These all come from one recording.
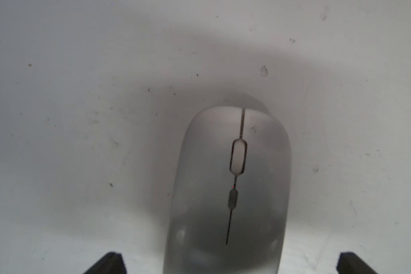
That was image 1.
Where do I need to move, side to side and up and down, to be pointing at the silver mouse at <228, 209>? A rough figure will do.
left 2 millimeters; up 14 millimeters
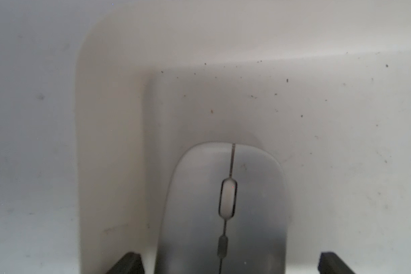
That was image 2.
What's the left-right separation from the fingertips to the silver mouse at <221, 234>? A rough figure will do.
left 5 millimeters
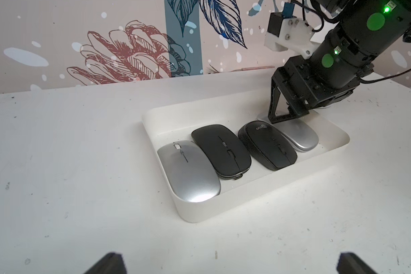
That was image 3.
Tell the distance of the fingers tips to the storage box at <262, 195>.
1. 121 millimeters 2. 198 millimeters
2
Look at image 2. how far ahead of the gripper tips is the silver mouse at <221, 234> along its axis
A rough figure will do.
7 millimeters
